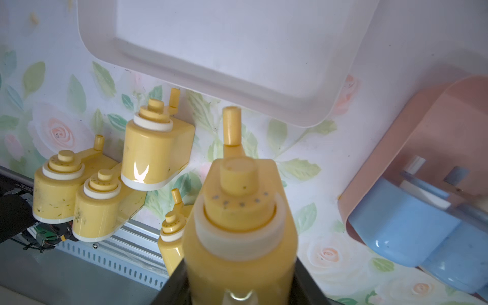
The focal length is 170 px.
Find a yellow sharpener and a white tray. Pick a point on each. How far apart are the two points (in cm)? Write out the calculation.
Yellow sharpener: pixel (107, 202), depth ≈ 19.5 cm
White tray: pixel (267, 55), depth ≈ 19.6 cm
Offset in the image plane ≈ 24.1 cm
Depth offset = 19.6 - 19.5 = 0.1 cm
Straight-line distance = √(offset in the image plane² + depth offset²) = √(24.1² + 0.1²) = 24.1 cm
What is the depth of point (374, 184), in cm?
18.7
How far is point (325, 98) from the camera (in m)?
0.202
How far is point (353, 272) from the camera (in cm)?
27.5
